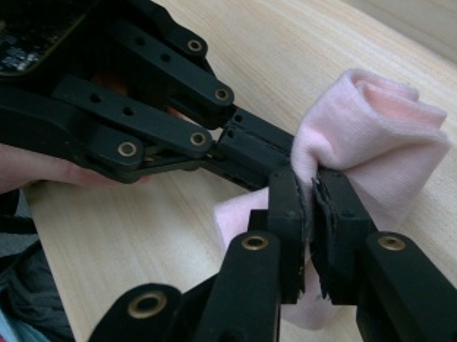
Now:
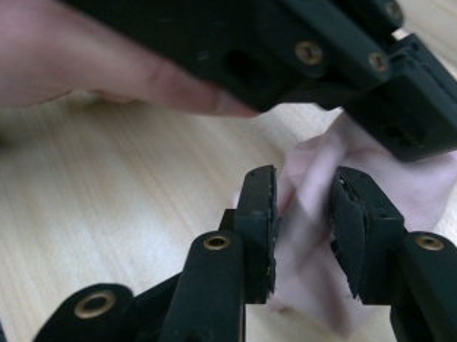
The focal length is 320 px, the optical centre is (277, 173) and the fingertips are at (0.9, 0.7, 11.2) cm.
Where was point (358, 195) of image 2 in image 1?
[330, 195]
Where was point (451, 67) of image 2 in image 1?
[447, 63]
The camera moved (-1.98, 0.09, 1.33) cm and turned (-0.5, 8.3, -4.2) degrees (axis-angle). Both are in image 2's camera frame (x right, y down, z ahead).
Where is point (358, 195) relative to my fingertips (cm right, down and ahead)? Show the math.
Match in image 1: (330, 195)
Lens distortion: small
With the camera's turn undone = (330, 195) rotated by (0.5, -8.3, 4.2) degrees = (282, 194)
Shift in x = 282 - 358 = -76 px
Pixels from centre = 282 - 277 = 5 px
Depth = (focal length × move right - pixels from centre × move ahead) / shift = (320 × (-1.98) - 5 × 1.33) / (-76) = (-633.6 - 6.65) / (-76) = -640.25 / (-76) = 8.4 cm
Right of the camera = (x - centre x) × depth / focal length = (358 - 277) × 8.4 / 320 = 2.1 cm
Down from the camera = (y - centre y) × depth / focal length = (195 - 173) × 8.4 / 320 = 0.6 cm
Offset = (right, down, depth) - fingertips = (2.1, 0.6, 8.4) - (0.9, 0.7, 11.2) = (1.2, -0.1, -2.8) cm
Between the fingers? maybe
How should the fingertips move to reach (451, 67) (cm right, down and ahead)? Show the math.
Match in image 1: (447, 63)
Lens distortion: small
With the camera's turn undone = (447, 63) rotated by (0.5, -8.3, 4.2) degrees = (399, 77)
Shift in x = 399 - 451 = -52 px
Pixels from centre = 399 - 277 = 122 px
Depth = (focal length × move right - pixels from centre × move ahead) / shift = (320 × (-1.98) - 122 × 1.33) / (-52) = (-633.6 - 162.26) / (-52) = -795.86 / (-52) = 15.3 cm
Right of the camera = (x - centre x) × depth / focal length = (451 - 277) × 15.3 / 320 = 8.3 cm
Down from the camera = (y - centre y) × depth / focal length = (67 - 173) × 15.3 / 320 = -5.1 cm
Offset = (right, down, depth) - fingertips = (8.3, -5.1, 15.3) - (0.9, 0.7, 11.2) = (7.4, -5.8, 4.1) cm
Between the fingers? no
